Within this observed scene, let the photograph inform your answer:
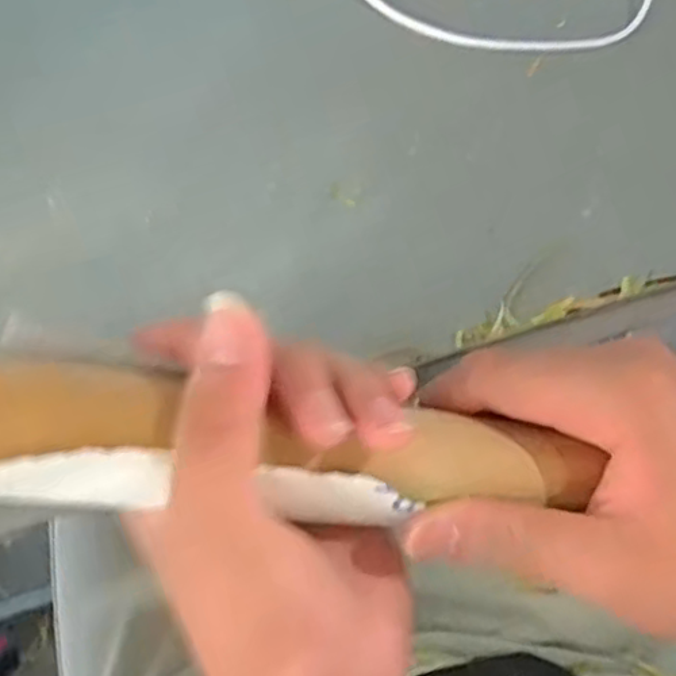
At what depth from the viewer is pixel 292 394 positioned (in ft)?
0.708

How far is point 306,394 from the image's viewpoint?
0.216 meters

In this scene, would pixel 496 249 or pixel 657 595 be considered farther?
pixel 496 249

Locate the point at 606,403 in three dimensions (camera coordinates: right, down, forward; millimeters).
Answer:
(78, 19, 224)

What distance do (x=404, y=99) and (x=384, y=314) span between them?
5.57 inches

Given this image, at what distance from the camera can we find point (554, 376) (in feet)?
0.754

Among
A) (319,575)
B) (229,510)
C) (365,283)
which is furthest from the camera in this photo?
(365,283)

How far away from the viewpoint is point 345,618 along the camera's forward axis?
22.1cm

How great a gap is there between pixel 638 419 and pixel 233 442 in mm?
114

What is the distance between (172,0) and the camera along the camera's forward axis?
18.59 inches

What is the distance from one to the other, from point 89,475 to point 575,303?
0.204m

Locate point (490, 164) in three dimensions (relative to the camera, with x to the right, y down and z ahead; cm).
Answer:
(7.4, -8.5, 37.7)

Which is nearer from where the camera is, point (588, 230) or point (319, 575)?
point (319, 575)

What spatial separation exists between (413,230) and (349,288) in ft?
0.149

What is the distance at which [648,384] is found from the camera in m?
0.220

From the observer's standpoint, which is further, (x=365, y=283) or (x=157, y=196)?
(x=157, y=196)

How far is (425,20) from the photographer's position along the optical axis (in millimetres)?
447

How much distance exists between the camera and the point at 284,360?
0.723 ft

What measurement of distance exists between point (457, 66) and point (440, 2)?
2.62 inches

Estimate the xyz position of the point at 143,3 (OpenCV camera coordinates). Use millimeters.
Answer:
(-116, -201, 475)

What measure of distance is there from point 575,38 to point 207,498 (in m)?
0.367

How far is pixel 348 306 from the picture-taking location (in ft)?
1.059

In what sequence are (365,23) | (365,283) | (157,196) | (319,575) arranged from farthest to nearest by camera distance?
(365,23) → (157,196) → (365,283) → (319,575)
